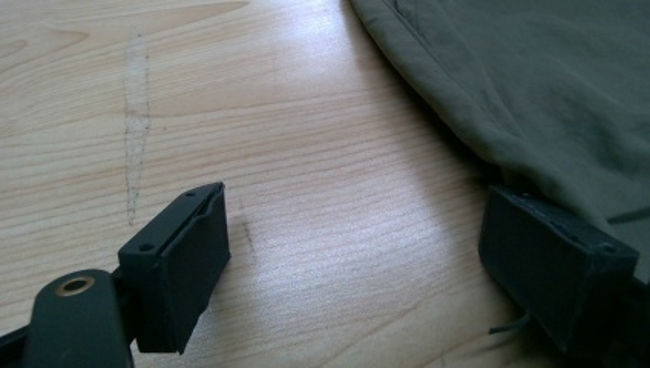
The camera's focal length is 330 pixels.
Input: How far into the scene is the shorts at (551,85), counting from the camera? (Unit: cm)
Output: 11.2 centimeters.
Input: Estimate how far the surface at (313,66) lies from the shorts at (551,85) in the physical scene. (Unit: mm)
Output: 87 millimeters.
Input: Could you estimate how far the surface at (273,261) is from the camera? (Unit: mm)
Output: 104 millimeters.
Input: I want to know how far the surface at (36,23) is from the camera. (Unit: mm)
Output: 150 millimeters.
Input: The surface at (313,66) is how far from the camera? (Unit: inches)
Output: 5.4 inches.
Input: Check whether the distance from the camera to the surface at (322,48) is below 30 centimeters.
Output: Yes.
